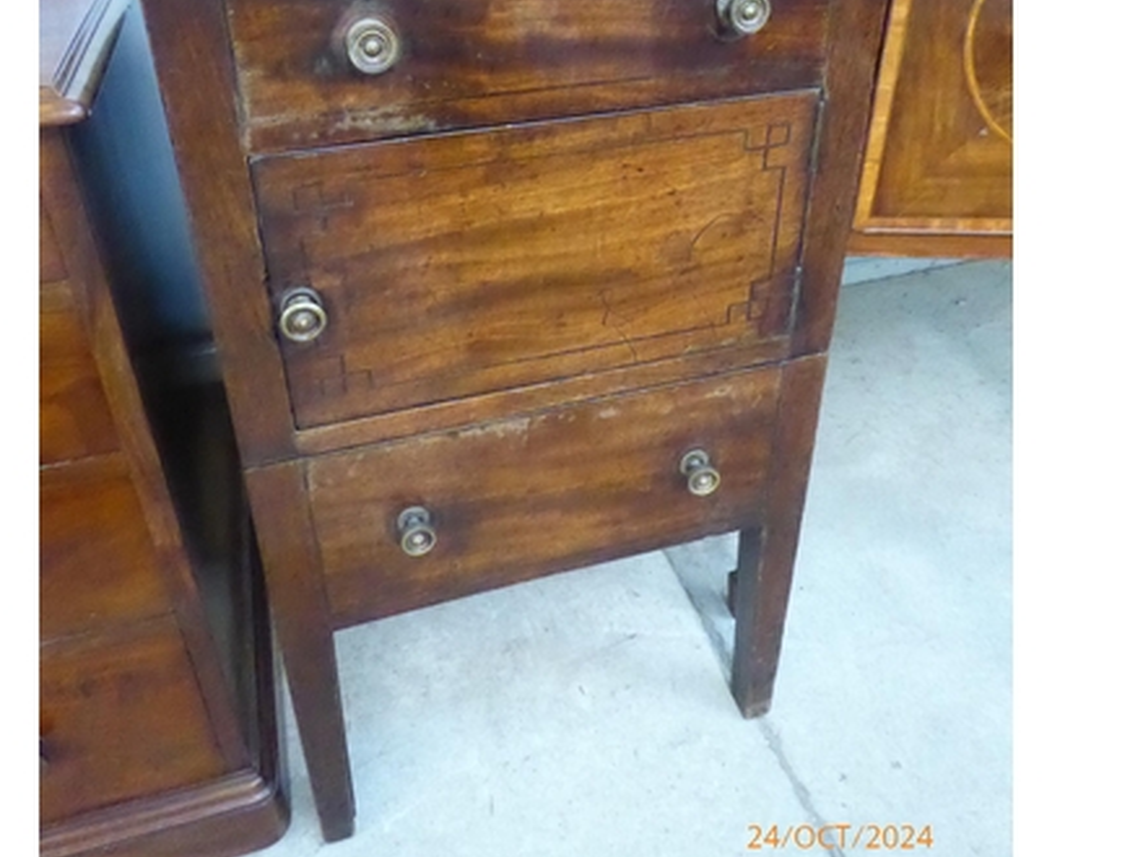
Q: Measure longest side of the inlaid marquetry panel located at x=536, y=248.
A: ~390 millimeters
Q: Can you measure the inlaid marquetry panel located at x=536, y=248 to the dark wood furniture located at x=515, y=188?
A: ~53 millimeters
